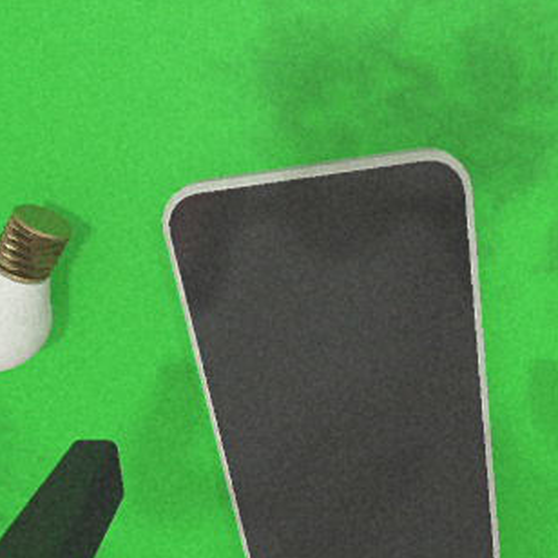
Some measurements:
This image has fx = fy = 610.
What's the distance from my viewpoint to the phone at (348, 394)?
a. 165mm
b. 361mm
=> a. 165mm
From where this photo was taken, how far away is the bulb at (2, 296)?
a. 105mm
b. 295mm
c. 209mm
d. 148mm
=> d. 148mm
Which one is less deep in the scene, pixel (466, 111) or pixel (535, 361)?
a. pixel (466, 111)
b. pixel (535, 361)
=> a. pixel (466, 111)
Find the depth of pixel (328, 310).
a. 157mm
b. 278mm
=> a. 157mm
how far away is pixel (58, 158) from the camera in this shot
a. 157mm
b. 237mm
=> a. 157mm
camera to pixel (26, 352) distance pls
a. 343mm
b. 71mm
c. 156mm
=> c. 156mm
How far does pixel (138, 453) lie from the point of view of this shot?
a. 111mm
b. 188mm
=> b. 188mm
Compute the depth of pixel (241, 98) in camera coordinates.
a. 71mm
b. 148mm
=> b. 148mm
